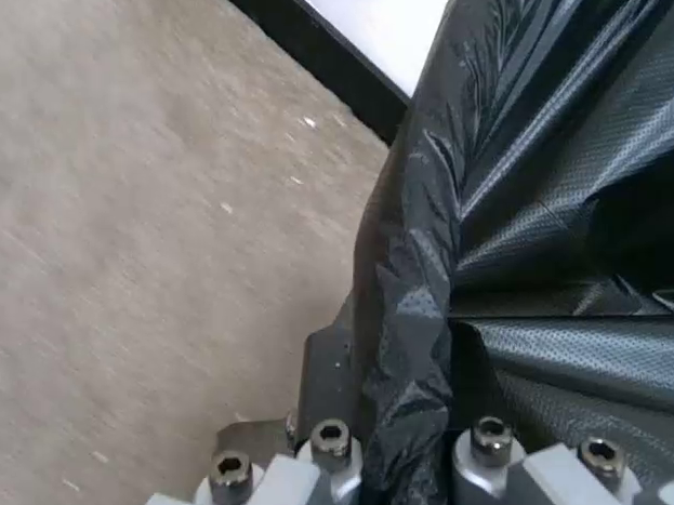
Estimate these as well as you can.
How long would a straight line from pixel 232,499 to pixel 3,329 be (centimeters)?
approx. 34.8 cm

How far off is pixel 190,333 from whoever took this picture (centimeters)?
approx. 42.5 cm

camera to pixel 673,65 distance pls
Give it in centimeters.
approx. 17.2 cm

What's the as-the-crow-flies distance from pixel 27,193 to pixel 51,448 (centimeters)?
approx. 15.3 cm

